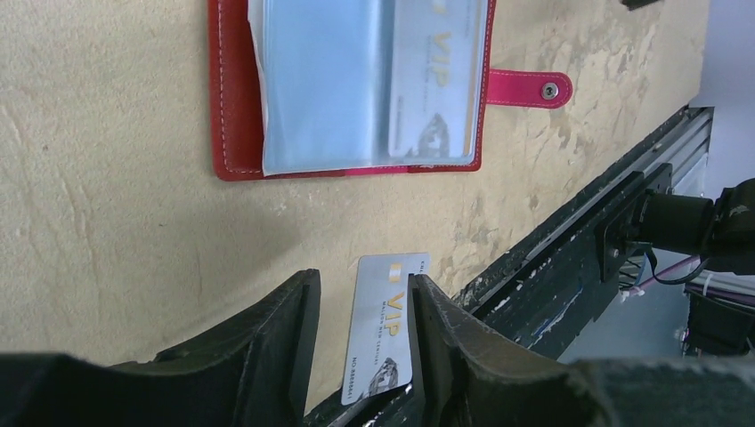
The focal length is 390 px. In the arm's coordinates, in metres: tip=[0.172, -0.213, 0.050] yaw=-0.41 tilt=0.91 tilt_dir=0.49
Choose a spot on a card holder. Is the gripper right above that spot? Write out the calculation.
Card holder: at (509, 88)
Going straight down, the gripper lands at: (309, 254)
Error right in the picture ≈ 0.135 m
Error up in the picture ≈ 0.087 m
Picture right, in the arm's axes = (cos(yaw), sin(yaw)) = (cos(-0.41), sin(-0.41)) = (0.917, -0.399)
Picture up, in the arm's axes = (-sin(yaw), cos(yaw)) = (0.399, 0.917)
Move = error right × picture right + error up × picture up = 0.135 × (0.917, -0.399) + 0.087 × (0.399, 0.917) = (0.159, 0.026) m
Target = tip + move = (0.172, -0.213) + (0.159, 0.026) = (0.331, -0.187) m
Length of the move = √(0.159² + 0.026²) = 0.161 m
Lined up (within 0.02 m)? 0.161 ≥ 0.02, so no
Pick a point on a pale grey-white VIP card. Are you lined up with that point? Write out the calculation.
Pale grey-white VIP card: at (378, 355)
Going straight down, the gripper lands at: (309, 254)
Error right in the picture ≈ 0.046 m
Error up in the picture ≈ -0.070 m
Picture right, in the arm's axes = (cos(yaw), sin(yaw)) = (cos(-0.41), sin(-0.41)) = (0.917, -0.399)
Picture up, in the arm's axes = (-sin(yaw), cos(yaw)) = (0.399, 0.917)
Move = error right × picture right + error up × picture up = 0.046 × (0.917, -0.399) + (-0.070) × (0.399, 0.917) = (0.014, -0.083) m
Target = tip + move = (0.172, -0.213) + (0.014, -0.083) = (0.186, -0.296) m
Length of the move = √(0.014² + (-0.083)²) = 0.084 m
Lined up (within 0.02 m)? 0.084 ≥ 0.02, so no
